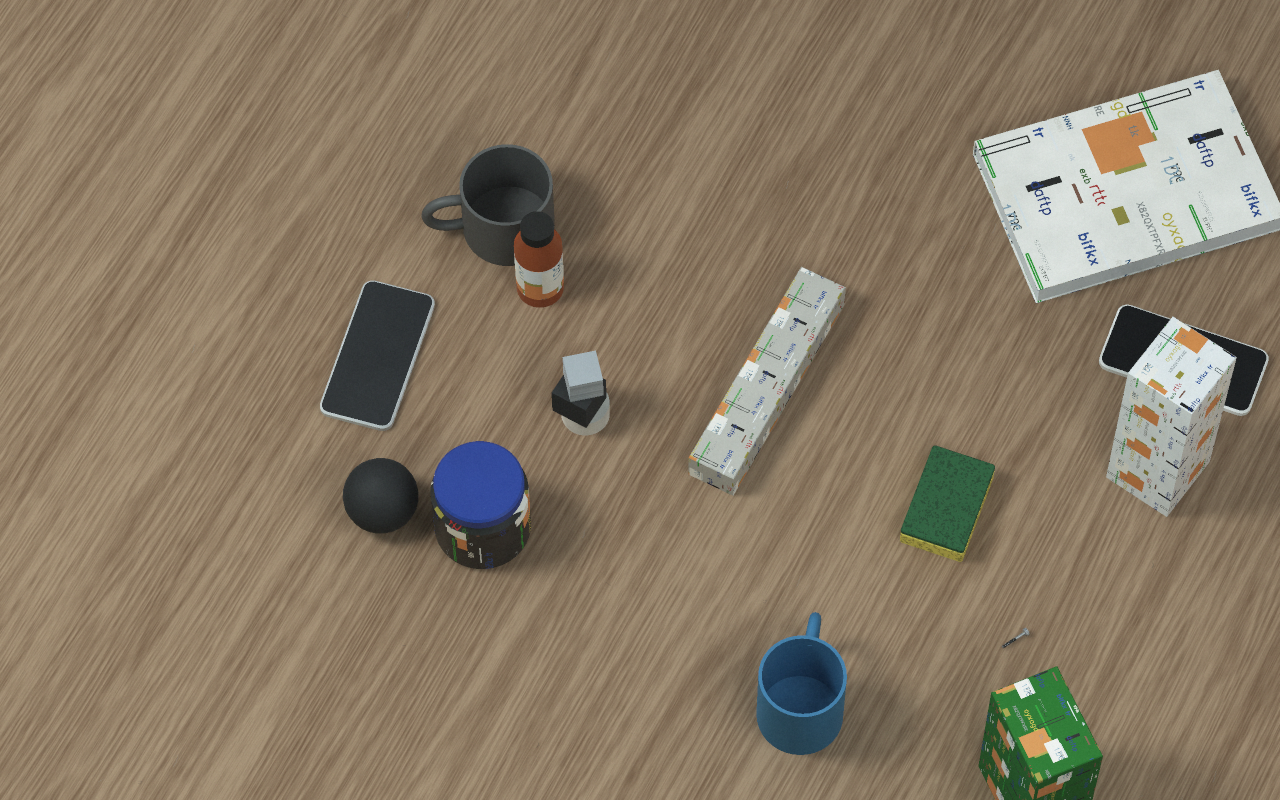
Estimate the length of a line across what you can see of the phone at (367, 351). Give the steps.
Real size: about 6.8 cm
Edge pixels: (342, 343), (412, 367)
Size in the image = sqrt((412 - 342)^2 + (367 - 343)^2) = 74 px
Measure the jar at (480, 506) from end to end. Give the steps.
Real size: about 11.6 cm
Edge pixels: (473, 442), (488, 568)
Size in the image = sqrt((488 - 473)^2 + (568 - 442)^2) = 127 px
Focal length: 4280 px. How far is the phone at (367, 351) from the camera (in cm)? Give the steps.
Depth = focal length * real size / size in the image = 4280 * 6.8 / 74 = 393.3 cm
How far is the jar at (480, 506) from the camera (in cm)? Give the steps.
Depth = focal length * real size / size in the image = 4280 * 11.6 / 127 = 390.9 cm
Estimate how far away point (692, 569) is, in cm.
376.7
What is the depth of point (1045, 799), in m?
3.545
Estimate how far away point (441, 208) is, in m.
3.865
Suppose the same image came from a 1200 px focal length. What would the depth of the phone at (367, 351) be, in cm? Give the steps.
Depth = focal length * real size / size in the image = 1200 * 6.8 / 74 = 110.3 cm
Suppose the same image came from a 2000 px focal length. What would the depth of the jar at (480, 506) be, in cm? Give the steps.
Depth = focal length * real size / size in the image = 2000 * 11.6 / 127 = 182.7 cm
